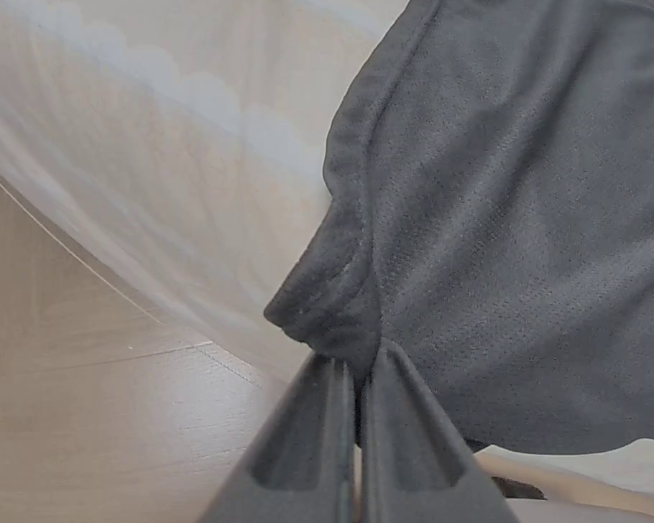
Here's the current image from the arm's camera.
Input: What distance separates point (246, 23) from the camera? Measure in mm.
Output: ~128 mm
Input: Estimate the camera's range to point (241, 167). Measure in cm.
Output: ~12.4 cm
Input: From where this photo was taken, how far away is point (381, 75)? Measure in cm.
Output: ~13.0 cm
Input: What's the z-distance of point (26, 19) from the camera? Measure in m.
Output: ~0.121 m
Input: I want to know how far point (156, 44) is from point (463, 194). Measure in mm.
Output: ~129 mm
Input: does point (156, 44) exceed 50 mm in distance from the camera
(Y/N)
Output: Y
